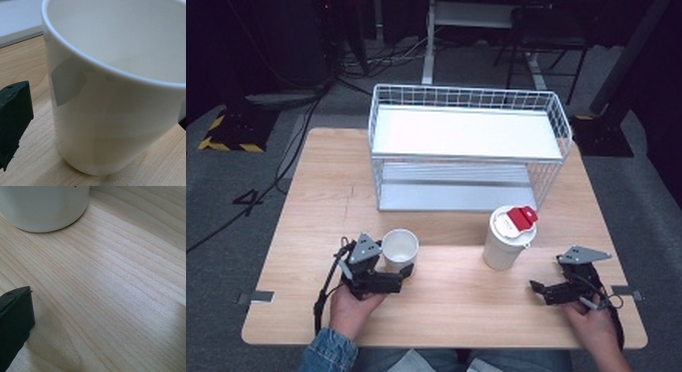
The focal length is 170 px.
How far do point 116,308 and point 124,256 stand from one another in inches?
1.47

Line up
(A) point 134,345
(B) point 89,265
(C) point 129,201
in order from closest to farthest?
1. (A) point 134,345
2. (B) point 89,265
3. (C) point 129,201

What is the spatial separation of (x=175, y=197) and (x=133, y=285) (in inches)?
3.72

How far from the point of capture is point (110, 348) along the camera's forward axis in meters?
0.089

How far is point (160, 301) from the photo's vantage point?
0.327 ft

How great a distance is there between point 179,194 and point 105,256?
92 mm

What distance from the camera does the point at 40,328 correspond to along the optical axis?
9.5cm

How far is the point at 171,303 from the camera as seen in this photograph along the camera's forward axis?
9.9 cm

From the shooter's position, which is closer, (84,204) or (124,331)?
(124,331)

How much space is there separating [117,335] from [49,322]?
1.53 inches

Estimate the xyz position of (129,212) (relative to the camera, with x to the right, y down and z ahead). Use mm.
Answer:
(30, -53, 134)

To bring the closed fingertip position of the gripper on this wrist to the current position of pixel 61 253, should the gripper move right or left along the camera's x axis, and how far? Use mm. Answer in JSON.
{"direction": "left", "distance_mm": 36}

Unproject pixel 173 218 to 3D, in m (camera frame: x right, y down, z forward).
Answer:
(0.064, -0.048, 0.130)

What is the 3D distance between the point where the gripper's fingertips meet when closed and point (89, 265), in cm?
2.2

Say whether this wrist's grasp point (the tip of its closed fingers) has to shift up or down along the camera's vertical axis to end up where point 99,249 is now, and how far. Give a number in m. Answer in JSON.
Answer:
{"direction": "up", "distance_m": 0.027}

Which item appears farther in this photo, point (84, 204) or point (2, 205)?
point (84, 204)

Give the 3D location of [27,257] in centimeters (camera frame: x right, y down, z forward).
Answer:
(-4.5, -1.5, 11.7)

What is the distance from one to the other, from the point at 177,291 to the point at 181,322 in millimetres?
20

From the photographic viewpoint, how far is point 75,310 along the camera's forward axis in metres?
0.099

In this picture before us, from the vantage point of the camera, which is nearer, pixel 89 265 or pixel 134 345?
pixel 134 345

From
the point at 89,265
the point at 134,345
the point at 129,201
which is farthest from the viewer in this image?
the point at 129,201

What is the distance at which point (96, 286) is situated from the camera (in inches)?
4.16

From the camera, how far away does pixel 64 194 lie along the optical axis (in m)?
0.103

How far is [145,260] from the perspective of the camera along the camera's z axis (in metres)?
0.113

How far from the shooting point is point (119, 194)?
14.5 cm

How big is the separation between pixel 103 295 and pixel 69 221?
0.061 m

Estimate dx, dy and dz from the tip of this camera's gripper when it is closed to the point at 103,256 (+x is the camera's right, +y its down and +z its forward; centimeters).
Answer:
(-0.7, -2.2, 0.4)
